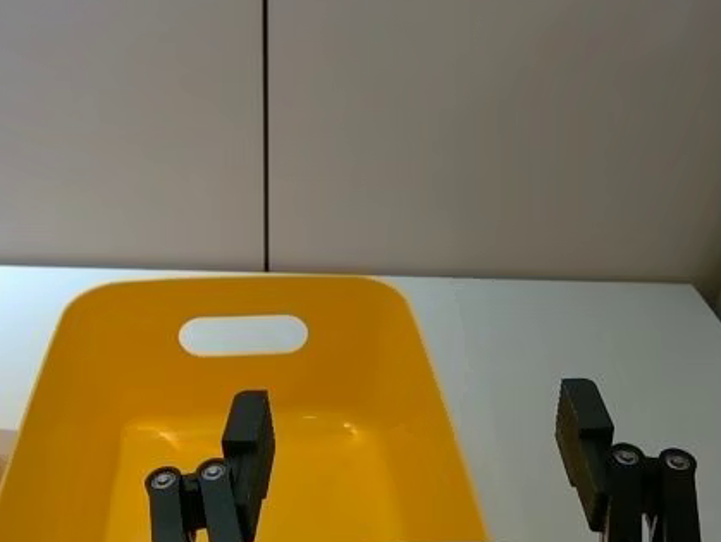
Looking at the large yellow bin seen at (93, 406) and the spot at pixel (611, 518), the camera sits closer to the spot at pixel (611, 518).
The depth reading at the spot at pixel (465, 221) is 621 mm.
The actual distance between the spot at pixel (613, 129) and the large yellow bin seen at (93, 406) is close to 453 mm.
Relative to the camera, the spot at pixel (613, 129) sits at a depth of 567 mm.
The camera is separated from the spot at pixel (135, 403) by 452 mm.
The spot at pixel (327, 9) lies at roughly 493 mm from the camera.
